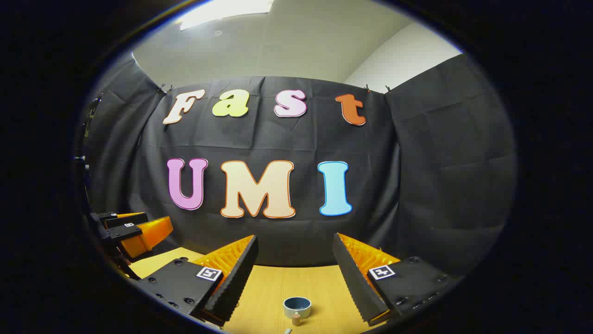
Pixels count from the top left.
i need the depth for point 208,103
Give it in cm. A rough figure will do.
Around 72 cm.
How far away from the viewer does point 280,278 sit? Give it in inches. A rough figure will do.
Around 20 in.
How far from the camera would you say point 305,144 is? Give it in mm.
Around 800 mm.
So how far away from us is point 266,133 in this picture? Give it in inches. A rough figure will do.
Around 31 in.
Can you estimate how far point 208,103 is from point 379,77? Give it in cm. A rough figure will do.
Around 197 cm.
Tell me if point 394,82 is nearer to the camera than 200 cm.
Yes.
